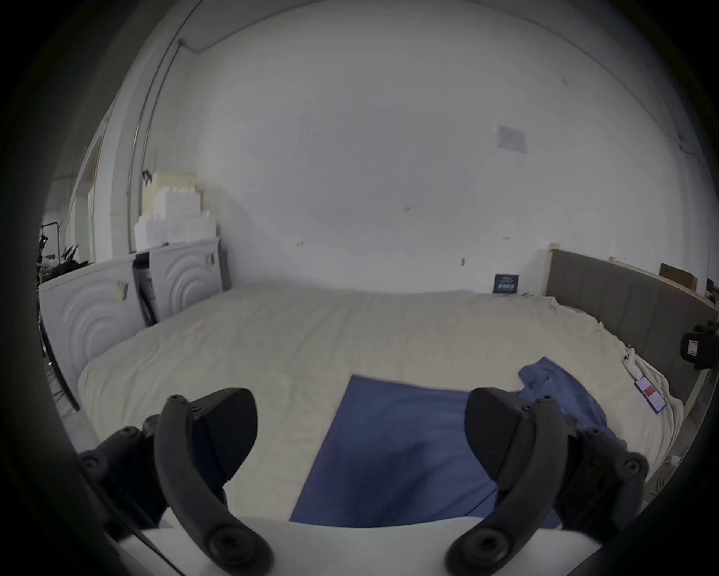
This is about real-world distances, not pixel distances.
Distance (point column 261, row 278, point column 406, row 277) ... 0.962 meters
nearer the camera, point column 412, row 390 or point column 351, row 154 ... point column 412, row 390
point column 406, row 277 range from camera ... 1.211 meters
